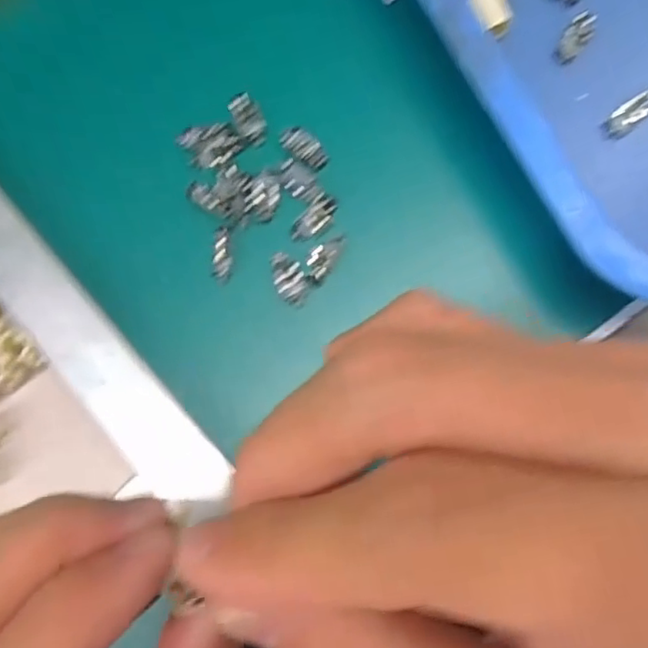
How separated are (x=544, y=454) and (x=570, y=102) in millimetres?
262

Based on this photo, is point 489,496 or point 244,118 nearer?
point 489,496

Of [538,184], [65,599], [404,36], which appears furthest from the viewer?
[404,36]

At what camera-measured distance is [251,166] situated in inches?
11.62

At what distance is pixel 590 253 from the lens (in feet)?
0.823

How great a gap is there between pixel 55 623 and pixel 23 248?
211mm

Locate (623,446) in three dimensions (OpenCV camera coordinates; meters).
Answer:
(0.043, 0.017, 0.088)

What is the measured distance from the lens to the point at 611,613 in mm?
77

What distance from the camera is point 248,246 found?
0.950ft

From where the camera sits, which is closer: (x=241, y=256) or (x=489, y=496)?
(x=489, y=496)

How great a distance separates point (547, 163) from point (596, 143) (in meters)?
0.059

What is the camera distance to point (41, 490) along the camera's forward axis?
287mm

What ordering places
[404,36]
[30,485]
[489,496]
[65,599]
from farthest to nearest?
[404,36] > [30,485] > [65,599] > [489,496]

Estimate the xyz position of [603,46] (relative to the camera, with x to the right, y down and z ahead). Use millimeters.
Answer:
(137, -136, 301)

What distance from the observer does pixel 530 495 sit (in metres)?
0.081

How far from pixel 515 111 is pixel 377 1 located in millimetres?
110

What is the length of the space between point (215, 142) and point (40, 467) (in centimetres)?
17.4

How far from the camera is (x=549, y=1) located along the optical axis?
0.305m

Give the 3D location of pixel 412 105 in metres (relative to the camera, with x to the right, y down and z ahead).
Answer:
(0.046, -0.112, 0.317)

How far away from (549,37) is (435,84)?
0.189ft

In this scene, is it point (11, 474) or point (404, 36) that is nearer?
point (11, 474)

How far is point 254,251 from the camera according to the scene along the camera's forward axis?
0.290 metres

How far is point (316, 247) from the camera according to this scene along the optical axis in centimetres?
29.1
